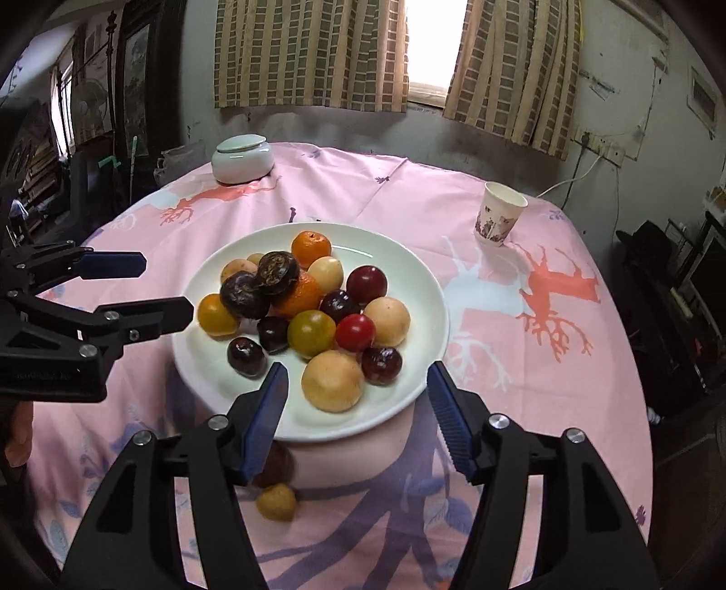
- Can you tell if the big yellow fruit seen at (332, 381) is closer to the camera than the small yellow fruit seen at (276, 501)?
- no
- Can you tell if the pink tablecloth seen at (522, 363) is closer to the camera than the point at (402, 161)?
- yes
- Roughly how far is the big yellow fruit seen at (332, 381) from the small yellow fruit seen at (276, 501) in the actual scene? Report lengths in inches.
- approximately 3.6 inches
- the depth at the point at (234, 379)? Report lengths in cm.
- approximately 20.8 centimeters
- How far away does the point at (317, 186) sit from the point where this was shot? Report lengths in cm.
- approximately 48.7 centimeters
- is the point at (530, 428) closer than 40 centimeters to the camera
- yes
